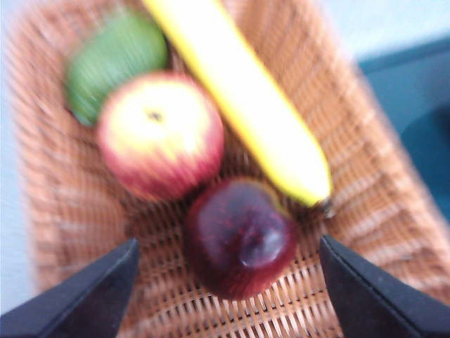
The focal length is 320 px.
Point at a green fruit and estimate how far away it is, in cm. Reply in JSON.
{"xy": [116, 60], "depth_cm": 19.8}
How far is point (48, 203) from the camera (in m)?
0.168
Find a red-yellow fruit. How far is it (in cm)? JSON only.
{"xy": [160, 134], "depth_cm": 16.2}
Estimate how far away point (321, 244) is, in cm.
11.9
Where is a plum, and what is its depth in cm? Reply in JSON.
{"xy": [239, 243], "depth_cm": 14.9}
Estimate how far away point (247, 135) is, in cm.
19.7
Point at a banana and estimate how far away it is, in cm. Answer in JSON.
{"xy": [239, 91], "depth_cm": 19.7}
